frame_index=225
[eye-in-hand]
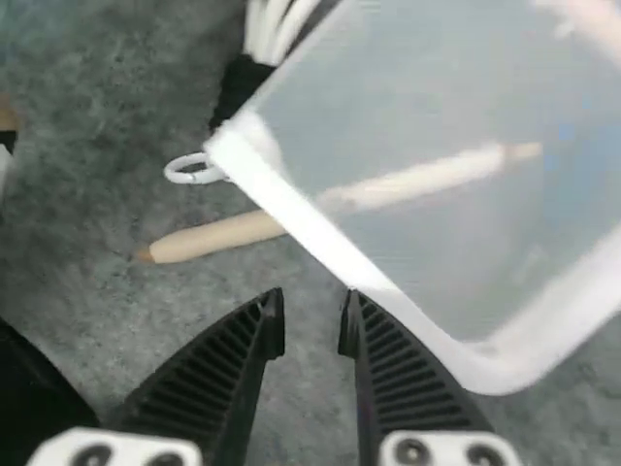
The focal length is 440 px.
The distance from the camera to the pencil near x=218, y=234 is 15.6 cm.
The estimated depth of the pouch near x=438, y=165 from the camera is 15.5 cm.
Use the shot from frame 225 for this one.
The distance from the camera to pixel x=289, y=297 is 16.4 cm.
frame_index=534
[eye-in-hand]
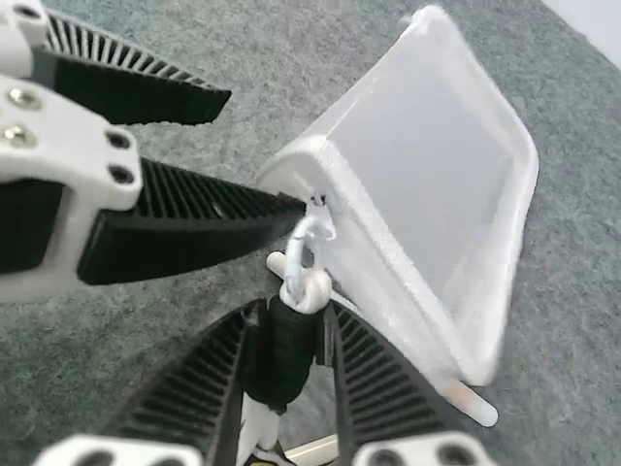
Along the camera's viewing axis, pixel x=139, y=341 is 21.3 cm out.
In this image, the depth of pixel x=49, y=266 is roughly 8.9 cm.
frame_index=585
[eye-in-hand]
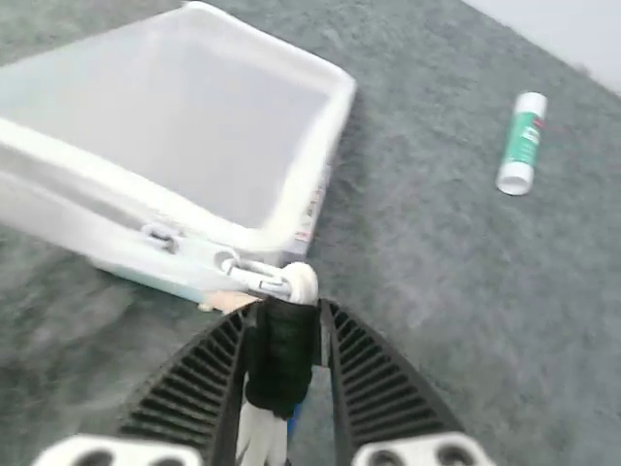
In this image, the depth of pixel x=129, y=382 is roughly 20.7 cm.
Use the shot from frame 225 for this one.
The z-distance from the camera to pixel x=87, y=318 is 16.6 cm.
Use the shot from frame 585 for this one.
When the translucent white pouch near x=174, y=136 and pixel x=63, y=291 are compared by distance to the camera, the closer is pixel x=63, y=291.
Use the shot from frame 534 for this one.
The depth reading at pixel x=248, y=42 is 30.4 cm.
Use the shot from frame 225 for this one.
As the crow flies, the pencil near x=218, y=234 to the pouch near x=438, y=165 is 8.2 cm.
